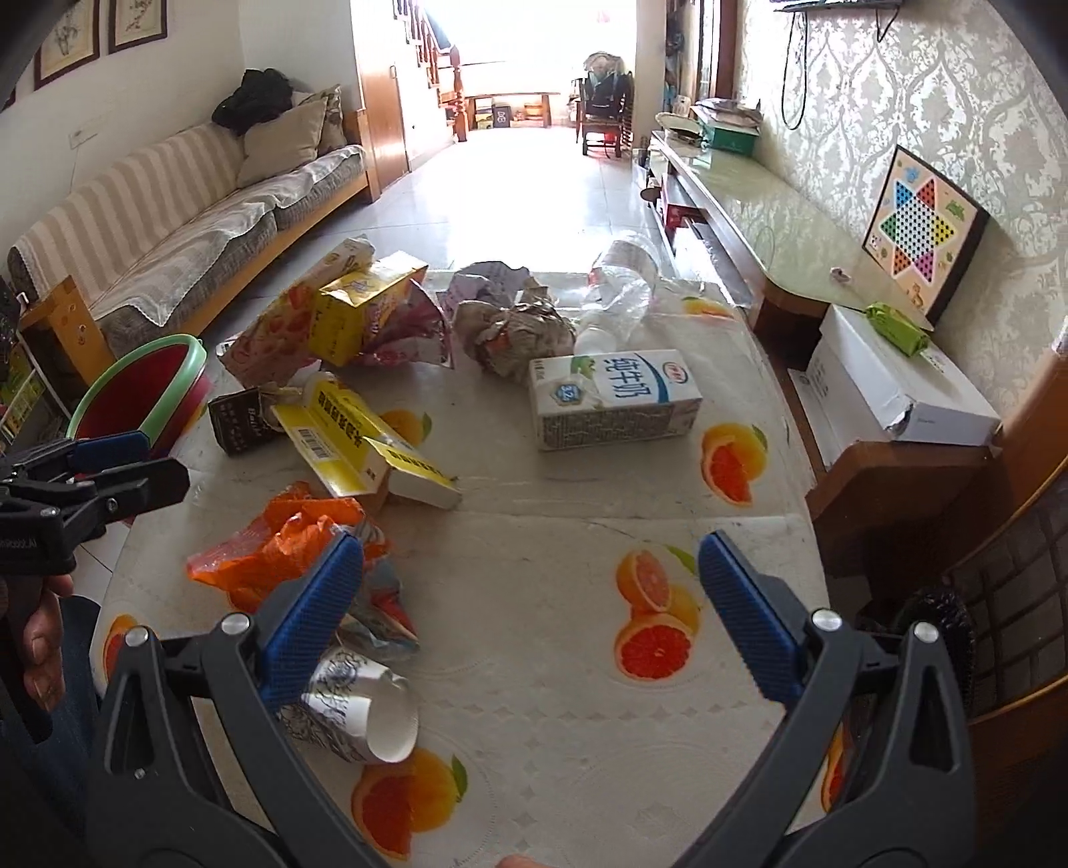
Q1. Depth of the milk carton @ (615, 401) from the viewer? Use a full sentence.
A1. The distance between the lens and the milk carton @ (615, 401) is 25.0 centimetres.

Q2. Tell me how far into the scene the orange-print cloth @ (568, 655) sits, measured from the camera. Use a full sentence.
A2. Looking through the camera, the orange-print cloth @ (568, 655) is about 18.4 centimetres away.

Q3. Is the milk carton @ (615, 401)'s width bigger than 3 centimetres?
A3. Yes.

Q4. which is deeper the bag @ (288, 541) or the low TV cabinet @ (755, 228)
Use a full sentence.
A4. Comparing the low TV cabinet @ (755, 228) and the bag @ (288, 541), the more distant object is the low TV cabinet.

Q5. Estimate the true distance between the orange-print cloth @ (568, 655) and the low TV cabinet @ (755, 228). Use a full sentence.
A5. The low TV cabinet @ (755, 228) lies at a distance from the orange-print cloth @ (568, 655) of about 83.1 centimetres.

